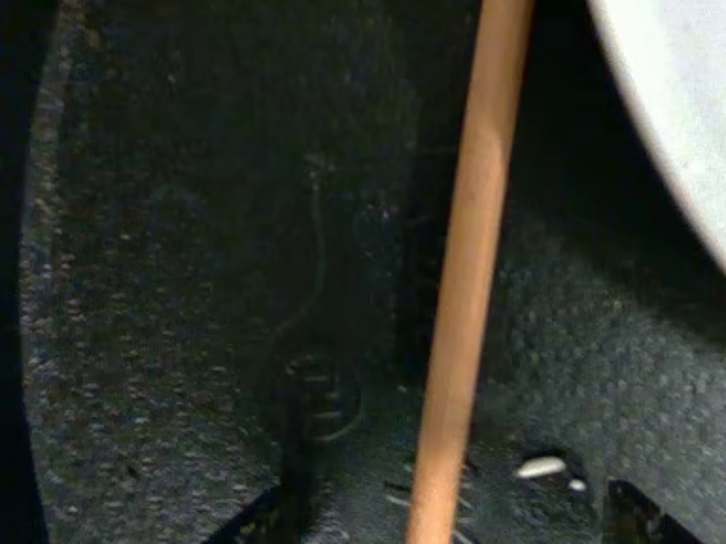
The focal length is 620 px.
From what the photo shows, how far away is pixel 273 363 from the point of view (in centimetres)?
9.9

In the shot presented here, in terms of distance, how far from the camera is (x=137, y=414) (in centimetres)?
10.2

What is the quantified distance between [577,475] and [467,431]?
0.020 metres

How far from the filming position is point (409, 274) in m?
0.095

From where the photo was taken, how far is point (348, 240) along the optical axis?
3.78 inches

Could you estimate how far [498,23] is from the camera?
0.273 feet

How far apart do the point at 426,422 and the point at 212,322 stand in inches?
1.44

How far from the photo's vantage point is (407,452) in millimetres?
98

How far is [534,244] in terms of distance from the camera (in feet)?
0.305

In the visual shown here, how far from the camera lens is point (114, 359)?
10.1 centimetres

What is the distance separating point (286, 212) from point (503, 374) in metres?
0.042

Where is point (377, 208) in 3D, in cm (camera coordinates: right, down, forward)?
(0.2, -1.0, 9.5)

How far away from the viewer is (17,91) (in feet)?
0.318

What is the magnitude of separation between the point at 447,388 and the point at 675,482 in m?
0.044

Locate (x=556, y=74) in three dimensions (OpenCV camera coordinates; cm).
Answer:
(2.9, -3.0, 9.0)

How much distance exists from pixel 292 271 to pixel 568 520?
0.200 ft

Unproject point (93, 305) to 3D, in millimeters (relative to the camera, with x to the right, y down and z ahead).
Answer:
(-41, 5, 101)

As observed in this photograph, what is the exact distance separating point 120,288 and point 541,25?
7.5 cm
